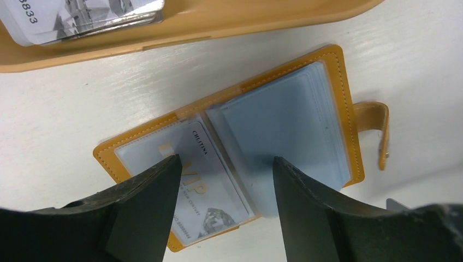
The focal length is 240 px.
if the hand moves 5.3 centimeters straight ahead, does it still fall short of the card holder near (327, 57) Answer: no
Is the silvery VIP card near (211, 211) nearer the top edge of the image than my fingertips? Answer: no
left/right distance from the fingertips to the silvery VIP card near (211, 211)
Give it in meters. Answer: left by 0.012 meters
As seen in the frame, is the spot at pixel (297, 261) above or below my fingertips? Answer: below
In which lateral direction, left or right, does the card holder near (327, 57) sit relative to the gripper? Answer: right
